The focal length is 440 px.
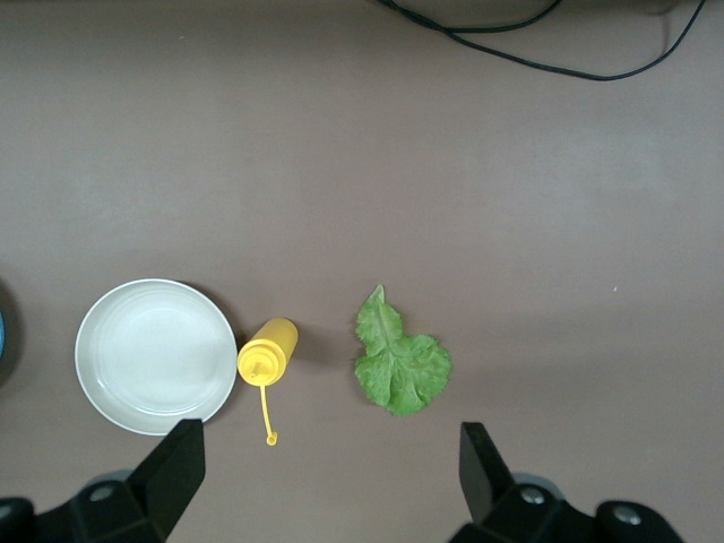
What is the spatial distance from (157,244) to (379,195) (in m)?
0.290

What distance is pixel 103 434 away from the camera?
1.876 ft

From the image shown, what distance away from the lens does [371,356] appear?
0.563 metres

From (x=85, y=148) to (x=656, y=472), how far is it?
875mm

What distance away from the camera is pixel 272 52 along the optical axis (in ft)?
1.780

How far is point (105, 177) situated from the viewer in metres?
0.547

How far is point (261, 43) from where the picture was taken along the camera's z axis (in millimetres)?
541

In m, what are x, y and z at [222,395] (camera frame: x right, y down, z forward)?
(-0.181, 0.155, 0.553)

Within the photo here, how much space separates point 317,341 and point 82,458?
1.145 ft

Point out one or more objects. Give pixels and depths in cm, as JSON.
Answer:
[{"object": "lettuce leaf", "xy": [398, 362], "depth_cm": 56.4}]

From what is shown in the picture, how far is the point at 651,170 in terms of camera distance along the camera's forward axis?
1.878ft

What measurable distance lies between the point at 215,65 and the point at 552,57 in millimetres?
427

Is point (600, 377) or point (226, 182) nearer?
point (226, 182)

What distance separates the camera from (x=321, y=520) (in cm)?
59.2

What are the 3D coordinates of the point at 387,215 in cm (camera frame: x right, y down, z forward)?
(2.9, -7.4, 56.4)

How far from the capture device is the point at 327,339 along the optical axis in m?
0.574

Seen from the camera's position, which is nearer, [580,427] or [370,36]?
[370,36]

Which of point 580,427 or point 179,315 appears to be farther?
point 580,427
